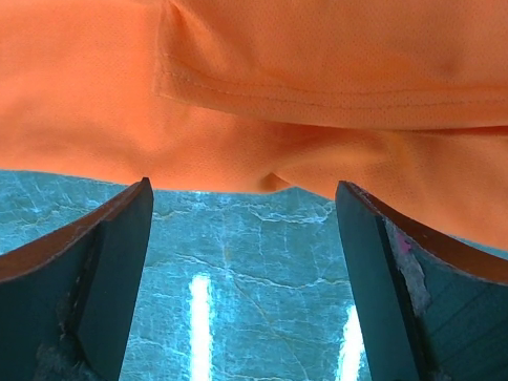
### What's the distance between the gripper's fingertips and the orange cloth at x=207, y=36?
5.8 centimeters

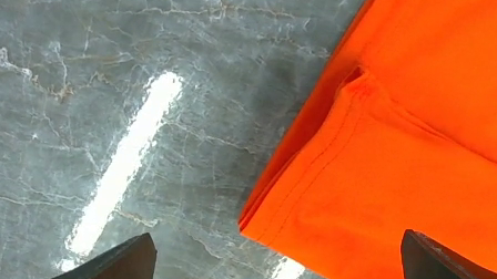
### What's the distance between the gripper's fingertips and the orange t-shirt at x=464, y=120?
15.0 centimeters

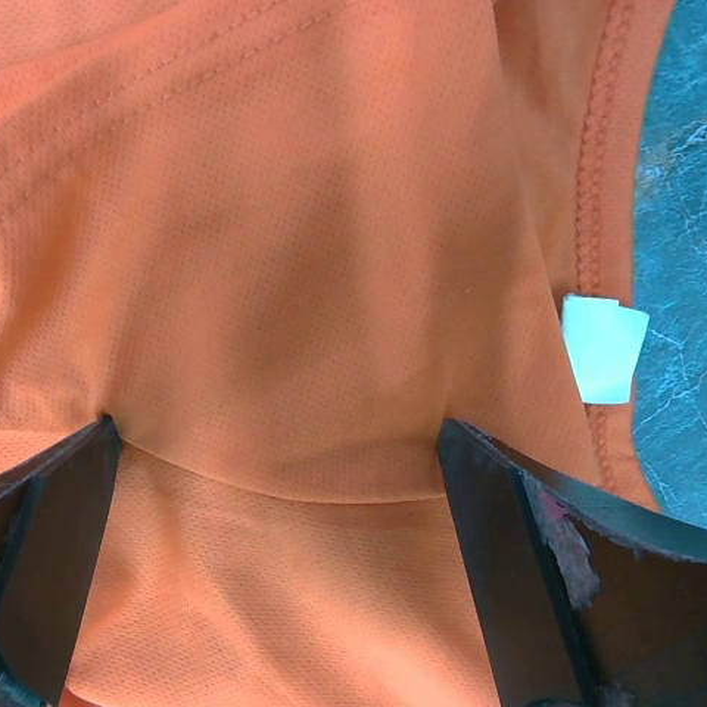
### What's the distance between the gripper's fingertips and the orange t-shirt at x=282, y=234?
5.1 centimeters

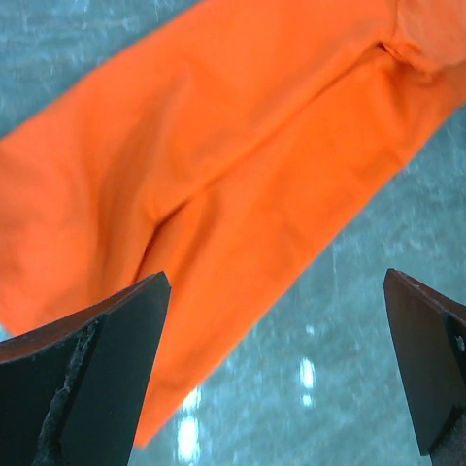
### What's the distance between the gripper's fingertips and the orange cloth at x=210, y=159?
13.9 centimeters

